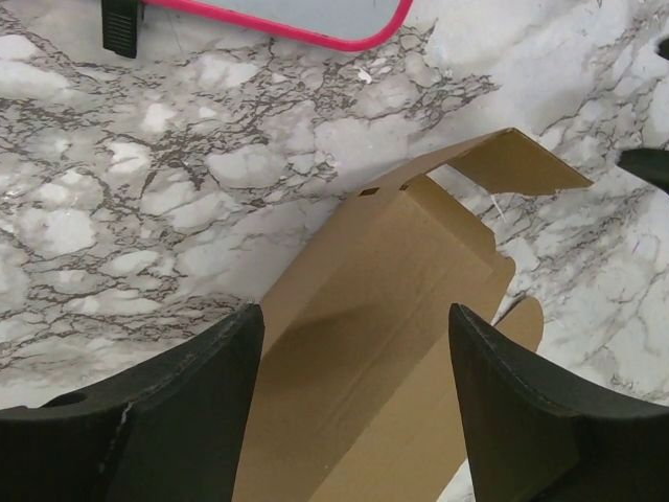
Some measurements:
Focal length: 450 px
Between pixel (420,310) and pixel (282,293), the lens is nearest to pixel (420,310).
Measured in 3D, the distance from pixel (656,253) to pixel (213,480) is 386 millimetres.
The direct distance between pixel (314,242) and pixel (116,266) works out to 99 millimetres.
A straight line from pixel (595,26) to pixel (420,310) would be 265 millimetres long.
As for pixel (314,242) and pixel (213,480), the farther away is pixel (314,242).
